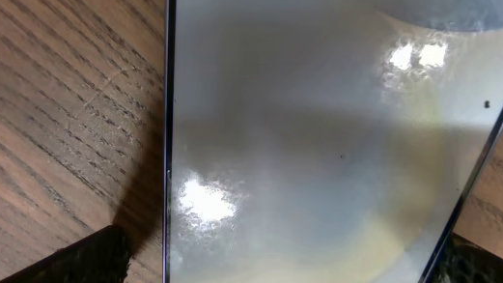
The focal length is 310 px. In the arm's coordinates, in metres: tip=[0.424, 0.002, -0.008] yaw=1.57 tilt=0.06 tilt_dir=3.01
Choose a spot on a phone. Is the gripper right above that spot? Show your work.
Phone: pixel (349, 63)
Spot straight below the gripper: (278, 238)
Gap right in the image ≈ 0.017 m
Gap up in the image ≈ 0.054 m
Image right, in the arm's axes = (cos(yaw), sin(yaw)) = (cos(1.57), sin(1.57)) = (0.001, 1.000)
Image up, in the arm's axes = (-sin(yaw), cos(yaw)) = (-1.000, 0.001)
Move = gap right × image right + gap up × image up = 0.017 × (0.001, 1.000) + 0.054 × (-1.000, 0.001) = (-0.054, 0.017) m
Target = tip + move = (0.424, 0.002) + (-0.054, 0.017) = (0.370, 0.019) m
Distance to move = √((-0.054)² + 0.017²) = 0.057 m
Lined up (within 0.02 m)? 0.057 ≥ 0.02, so no
